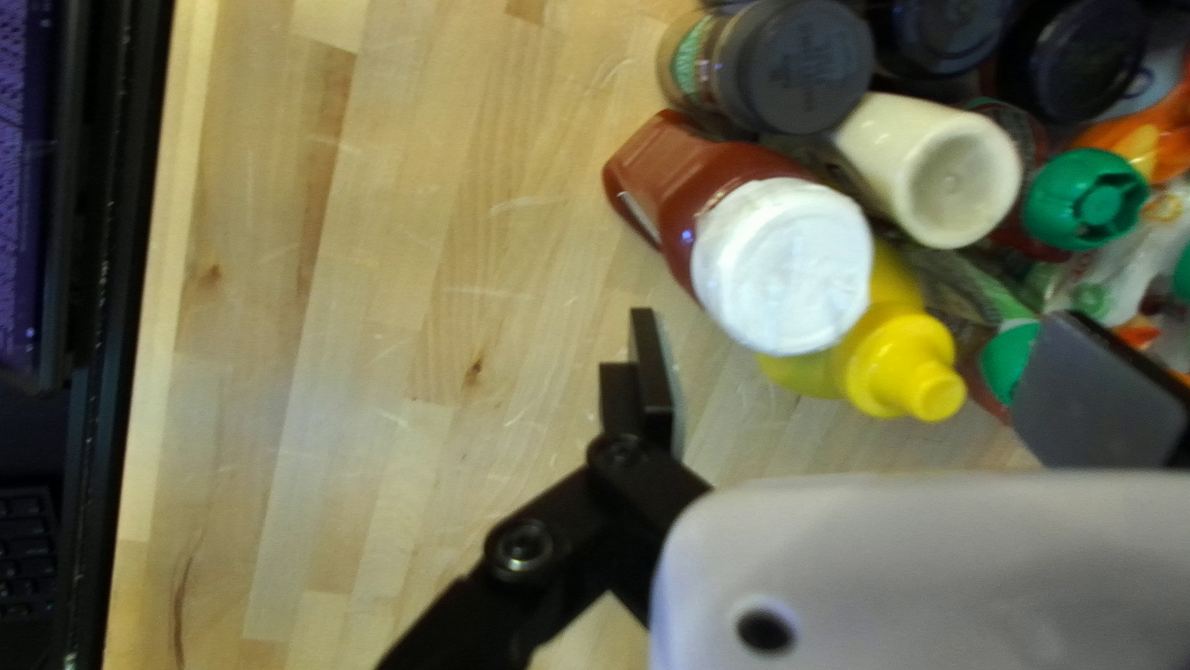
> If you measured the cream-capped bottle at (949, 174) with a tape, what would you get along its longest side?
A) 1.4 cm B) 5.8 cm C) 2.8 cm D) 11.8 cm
B)
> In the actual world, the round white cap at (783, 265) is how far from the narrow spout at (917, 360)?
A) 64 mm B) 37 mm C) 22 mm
A)
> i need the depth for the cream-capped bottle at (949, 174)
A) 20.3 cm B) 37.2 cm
A)
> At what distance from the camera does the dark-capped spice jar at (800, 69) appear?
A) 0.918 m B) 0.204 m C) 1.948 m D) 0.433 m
B)
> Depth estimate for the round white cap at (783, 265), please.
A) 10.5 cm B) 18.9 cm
B)
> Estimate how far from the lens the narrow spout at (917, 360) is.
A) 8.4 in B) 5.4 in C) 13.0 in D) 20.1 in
A)
